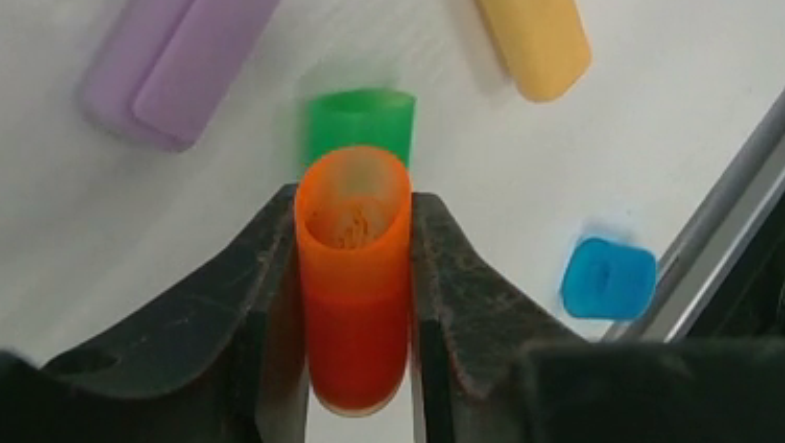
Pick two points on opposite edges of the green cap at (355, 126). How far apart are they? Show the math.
True size ≈ 2.4 cm
Endpoints: (305, 126), (412, 126)
Size in the image = 412 - 305 = 107 px
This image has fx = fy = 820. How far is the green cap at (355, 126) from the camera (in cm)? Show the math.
Depth = focal length · true size / size in the image = 820 · 2.4 / 107 = 18.4 cm
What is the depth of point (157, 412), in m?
0.044
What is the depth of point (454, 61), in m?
0.211
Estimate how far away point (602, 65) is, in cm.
24.9
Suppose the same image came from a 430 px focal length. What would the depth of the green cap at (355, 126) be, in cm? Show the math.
Depth = focal length · true size / size in the image = 430 · 2.4 / 107 = 9.6 cm
